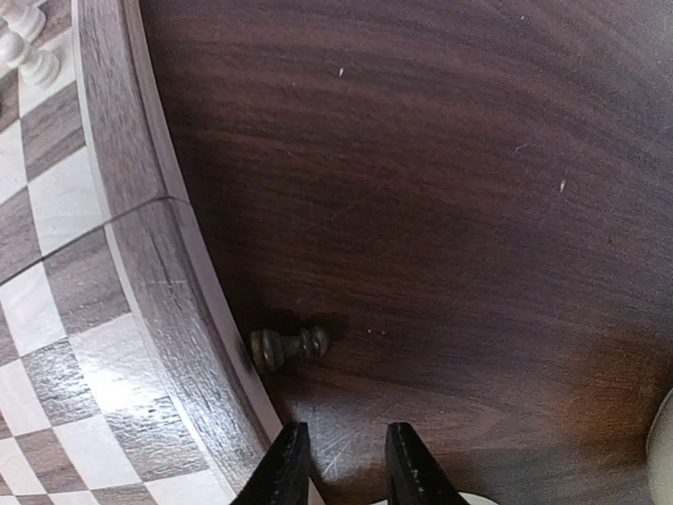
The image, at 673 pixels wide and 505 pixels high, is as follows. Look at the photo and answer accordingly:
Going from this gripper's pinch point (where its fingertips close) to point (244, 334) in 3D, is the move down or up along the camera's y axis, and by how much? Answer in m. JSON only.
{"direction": "up", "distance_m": 0.024}

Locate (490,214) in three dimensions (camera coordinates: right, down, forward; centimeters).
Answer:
(5.9, -1.4, 13.3)

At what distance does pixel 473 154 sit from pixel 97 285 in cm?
14.6

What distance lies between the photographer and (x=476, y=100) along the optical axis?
0.13 meters

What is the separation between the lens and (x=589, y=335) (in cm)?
13.8

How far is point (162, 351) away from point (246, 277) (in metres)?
0.04

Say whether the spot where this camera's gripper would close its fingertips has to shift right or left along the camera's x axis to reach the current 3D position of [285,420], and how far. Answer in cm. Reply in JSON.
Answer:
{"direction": "left", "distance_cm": 2.3}

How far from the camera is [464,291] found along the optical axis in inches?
5.21

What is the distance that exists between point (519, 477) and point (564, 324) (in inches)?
3.09

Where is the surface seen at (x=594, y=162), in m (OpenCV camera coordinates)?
(0.122, -0.042, 0.139)

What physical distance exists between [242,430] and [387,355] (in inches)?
2.35

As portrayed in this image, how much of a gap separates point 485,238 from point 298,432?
3.88 inches

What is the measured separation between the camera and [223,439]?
0.10m

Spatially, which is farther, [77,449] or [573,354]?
[573,354]

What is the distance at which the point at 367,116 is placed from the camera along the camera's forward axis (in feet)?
0.43

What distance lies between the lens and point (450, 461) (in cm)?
13.2

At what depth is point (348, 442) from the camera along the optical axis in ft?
0.42

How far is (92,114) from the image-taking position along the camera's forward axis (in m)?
0.10

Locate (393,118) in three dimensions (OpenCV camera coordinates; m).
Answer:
(0.020, -0.051, 0.131)

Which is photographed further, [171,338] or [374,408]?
[374,408]

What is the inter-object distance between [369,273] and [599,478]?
18.8cm

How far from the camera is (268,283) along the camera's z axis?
12.7cm

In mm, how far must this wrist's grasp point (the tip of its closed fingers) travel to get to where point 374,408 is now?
40

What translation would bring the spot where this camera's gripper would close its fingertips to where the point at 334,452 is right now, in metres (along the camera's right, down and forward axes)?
(-0.004, 0.027, 0.036)

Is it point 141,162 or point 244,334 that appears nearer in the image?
point 141,162
